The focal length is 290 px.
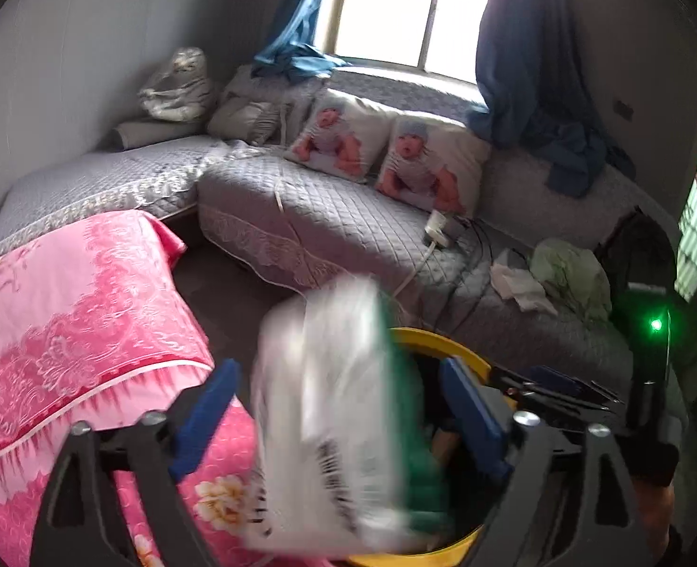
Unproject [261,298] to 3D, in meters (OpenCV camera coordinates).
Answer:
(-0.323, 0.057, 1.046)

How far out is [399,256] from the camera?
67.4 cm

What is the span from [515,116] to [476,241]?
21.48 inches

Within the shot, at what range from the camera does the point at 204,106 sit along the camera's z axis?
4.734ft

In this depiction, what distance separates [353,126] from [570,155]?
0.88 metres

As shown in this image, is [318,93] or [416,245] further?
[318,93]

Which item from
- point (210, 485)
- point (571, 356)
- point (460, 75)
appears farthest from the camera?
point (460, 75)

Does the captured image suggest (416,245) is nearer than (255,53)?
Yes

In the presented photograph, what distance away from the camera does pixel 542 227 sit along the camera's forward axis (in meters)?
0.92

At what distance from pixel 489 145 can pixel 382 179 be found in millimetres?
438

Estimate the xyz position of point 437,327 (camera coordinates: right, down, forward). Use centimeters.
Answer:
(20.9, 10.4, 66.0)

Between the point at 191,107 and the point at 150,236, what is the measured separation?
1508 millimetres

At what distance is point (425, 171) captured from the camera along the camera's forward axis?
0.95 meters

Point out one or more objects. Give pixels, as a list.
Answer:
- blurred white-and-green crinkly packet (341, 411)

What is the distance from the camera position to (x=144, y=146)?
1196mm

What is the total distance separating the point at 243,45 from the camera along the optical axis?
4.946 feet

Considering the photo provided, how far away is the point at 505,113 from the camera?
2.684 ft

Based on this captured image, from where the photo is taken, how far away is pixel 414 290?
649 mm
